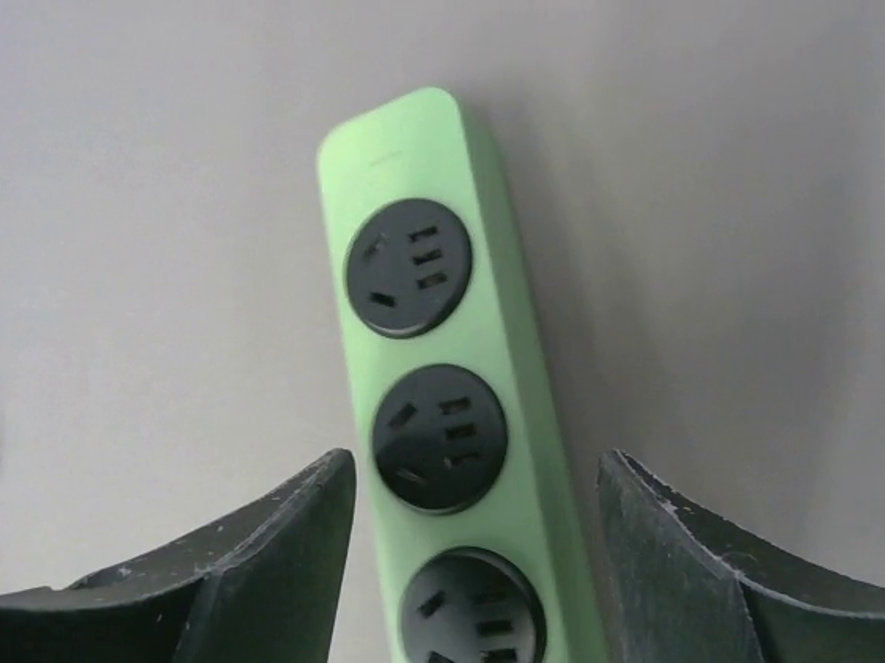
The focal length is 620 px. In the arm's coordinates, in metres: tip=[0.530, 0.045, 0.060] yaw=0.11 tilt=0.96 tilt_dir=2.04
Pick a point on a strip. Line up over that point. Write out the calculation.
Strip: at (444, 421)
Where the gripper would land: (476, 462)
Gap right in the picture ≈ -0.008 m
Gap up in the picture ≈ 0.009 m
Picture right, in the arm's axes = (cos(yaw), sin(yaw)) = (cos(0.11), sin(0.11)) = (0.994, 0.110)
Picture up, in the arm's axes = (-sin(yaw), cos(yaw)) = (-0.110, 0.994)
Move = gap right * picture right + gap up * picture up = -0.008 * (0.994, 0.110) + 0.009 * (-0.110, 0.994) = (-0.009, 0.008) m
New position = tip + move = (0.530, 0.045) + (-0.009, 0.008) = (0.521, 0.053) m
Distance to move = sqrt((-0.009)^2 + 0.008^2) = 0.012 m
Already lined up (within 0.02 m)? 0.012 < 0.02, so yes
